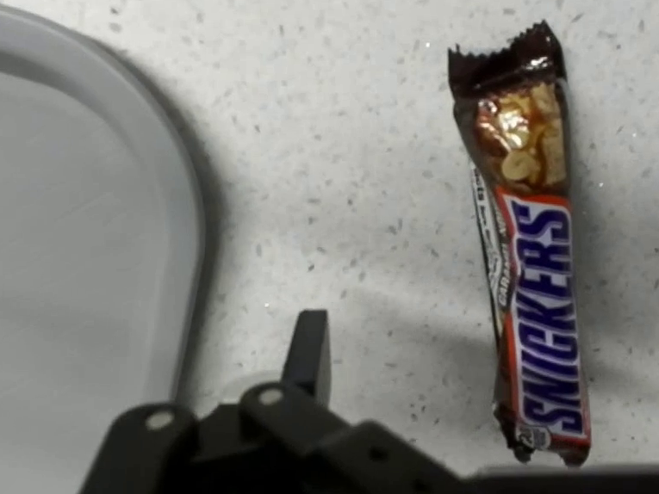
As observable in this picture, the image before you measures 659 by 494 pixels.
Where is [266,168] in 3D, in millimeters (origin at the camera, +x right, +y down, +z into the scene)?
(-19, -24, 196)

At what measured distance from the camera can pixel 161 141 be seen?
0.586 ft

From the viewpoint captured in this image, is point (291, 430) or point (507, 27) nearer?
point (291, 430)

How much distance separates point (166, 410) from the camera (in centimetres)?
11.1

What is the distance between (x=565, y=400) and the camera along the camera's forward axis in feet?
0.598

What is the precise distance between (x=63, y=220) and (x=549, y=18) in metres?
0.159

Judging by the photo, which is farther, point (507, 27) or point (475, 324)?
point (475, 324)

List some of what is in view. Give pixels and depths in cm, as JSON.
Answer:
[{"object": "bar", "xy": [542, 302], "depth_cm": 17.2}]

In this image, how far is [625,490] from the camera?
3.37 inches

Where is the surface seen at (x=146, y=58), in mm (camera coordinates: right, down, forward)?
(-52, -54, 188)

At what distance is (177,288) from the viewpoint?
19.5cm

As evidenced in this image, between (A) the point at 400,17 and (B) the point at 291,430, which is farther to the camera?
(A) the point at 400,17

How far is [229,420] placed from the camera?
11.7 cm

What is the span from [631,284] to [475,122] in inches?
3.26

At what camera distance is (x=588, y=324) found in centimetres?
20.5

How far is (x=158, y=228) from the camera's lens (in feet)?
0.666

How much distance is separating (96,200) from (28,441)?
0.101 meters

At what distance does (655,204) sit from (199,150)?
5.57 inches
